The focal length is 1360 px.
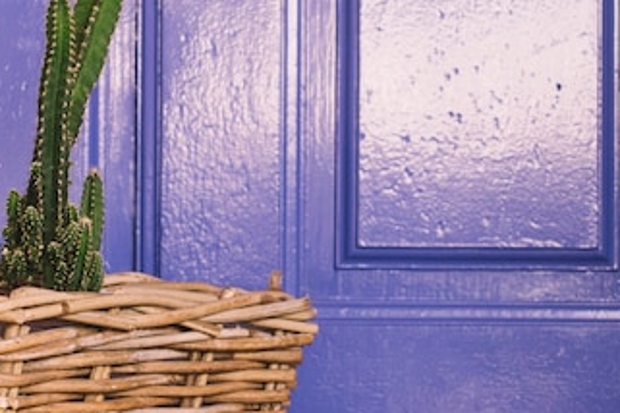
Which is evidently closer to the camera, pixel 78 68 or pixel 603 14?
pixel 78 68

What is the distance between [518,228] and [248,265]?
11.9 inches

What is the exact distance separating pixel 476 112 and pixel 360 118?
13 cm

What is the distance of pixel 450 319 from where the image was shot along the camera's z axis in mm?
1515

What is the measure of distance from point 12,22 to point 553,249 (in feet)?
2.14

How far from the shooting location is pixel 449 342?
59.6 inches

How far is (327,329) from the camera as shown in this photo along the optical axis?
1.51 meters

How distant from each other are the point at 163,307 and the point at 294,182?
448mm

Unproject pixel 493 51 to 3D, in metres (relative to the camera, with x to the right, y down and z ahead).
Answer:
(0.20, -0.17, 1.53)

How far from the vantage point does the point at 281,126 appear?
152 cm

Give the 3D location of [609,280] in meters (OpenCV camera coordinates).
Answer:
(0.33, 0.08, 1.52)

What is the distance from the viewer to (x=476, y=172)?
152 cm

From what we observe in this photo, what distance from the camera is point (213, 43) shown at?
4.99ft

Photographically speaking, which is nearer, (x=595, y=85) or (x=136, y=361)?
(x=136, y=361)

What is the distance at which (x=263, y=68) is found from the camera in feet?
5.00

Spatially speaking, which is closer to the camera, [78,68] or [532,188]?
[78,68]

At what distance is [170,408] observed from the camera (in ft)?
3.65

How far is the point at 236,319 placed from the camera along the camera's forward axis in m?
1.12

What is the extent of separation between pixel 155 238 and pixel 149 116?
14 centimetres

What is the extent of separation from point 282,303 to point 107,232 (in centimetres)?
42

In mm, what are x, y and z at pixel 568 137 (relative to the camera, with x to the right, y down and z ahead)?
(287, -76, 1525)
